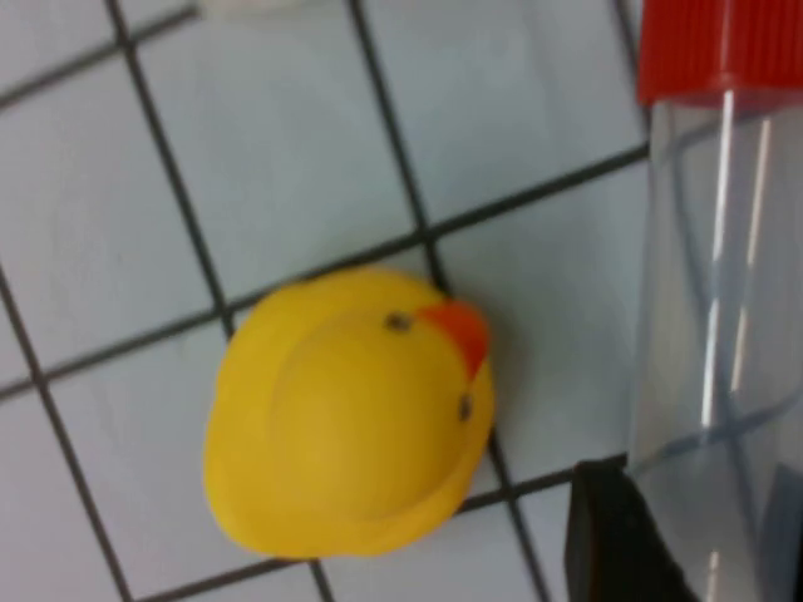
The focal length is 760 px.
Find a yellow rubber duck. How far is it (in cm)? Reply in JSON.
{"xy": [353, 415], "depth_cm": 10.2}
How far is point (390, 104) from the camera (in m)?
0.138
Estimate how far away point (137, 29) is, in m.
0.142
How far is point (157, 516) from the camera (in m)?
0.155
